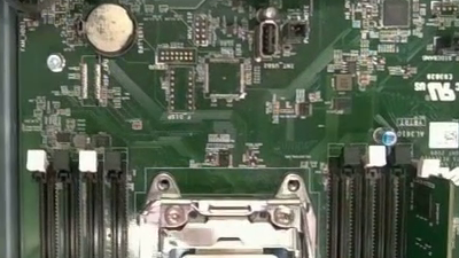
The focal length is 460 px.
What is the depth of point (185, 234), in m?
0.193
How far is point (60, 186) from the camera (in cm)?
19.4
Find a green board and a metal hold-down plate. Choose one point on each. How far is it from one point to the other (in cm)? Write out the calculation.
Green board: at (216, 100), depth ≈ 19.8 cm
Metal hold-down plate: at (254, 235), depth ≈ 19.3 cm
Offset across the image ≈ 6.0 cm
Depth offset = 19.8 - 19.3 = 0.5 cm
Total distance = √(offset across the image² + depth offset²) = √(6.0² + 0.5²) = 6.0 cm
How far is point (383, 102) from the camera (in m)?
0.198
